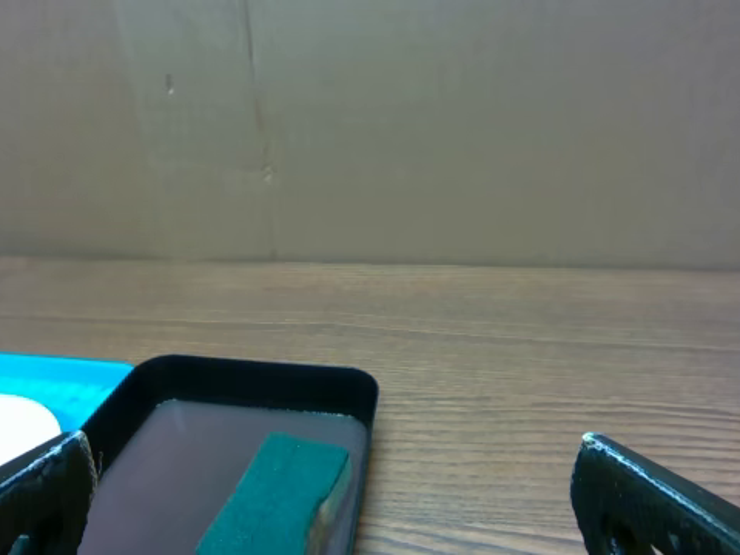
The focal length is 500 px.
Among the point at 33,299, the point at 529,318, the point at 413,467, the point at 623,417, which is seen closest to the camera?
the point at 413,467

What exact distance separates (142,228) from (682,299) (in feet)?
2.102

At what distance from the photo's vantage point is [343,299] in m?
0.550

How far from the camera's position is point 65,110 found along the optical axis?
580 mm

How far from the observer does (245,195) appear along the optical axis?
0.612 meters

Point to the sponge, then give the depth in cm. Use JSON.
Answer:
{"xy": [281, 494], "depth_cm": 27.4}

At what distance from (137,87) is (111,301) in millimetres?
252

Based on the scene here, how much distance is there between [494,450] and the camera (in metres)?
0.347

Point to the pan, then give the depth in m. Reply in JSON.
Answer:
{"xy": [244, 378], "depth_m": 0.373}

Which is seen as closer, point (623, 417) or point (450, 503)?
point (450, 503)

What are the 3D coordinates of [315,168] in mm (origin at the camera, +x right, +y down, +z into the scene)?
(-66, -129, 590)

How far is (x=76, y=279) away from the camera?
1.994 ft

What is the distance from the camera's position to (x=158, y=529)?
28.4cm

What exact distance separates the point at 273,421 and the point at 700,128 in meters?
0.514

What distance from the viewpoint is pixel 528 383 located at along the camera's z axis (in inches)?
16.31

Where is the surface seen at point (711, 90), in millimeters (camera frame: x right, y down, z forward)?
(337, -186, 519)

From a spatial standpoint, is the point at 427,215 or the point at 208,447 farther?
the point at 427,215

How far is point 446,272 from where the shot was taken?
608mm

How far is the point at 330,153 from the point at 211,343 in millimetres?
256
